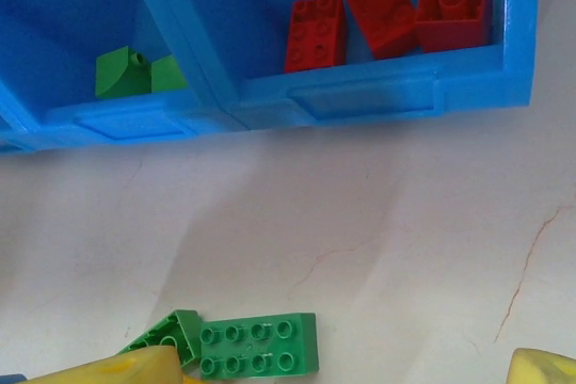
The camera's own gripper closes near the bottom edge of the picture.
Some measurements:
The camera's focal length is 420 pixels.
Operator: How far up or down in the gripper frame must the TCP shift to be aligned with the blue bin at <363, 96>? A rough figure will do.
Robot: Move the gripper 0.03 m up.
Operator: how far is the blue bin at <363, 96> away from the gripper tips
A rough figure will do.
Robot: 0.15 m from the fingertips.
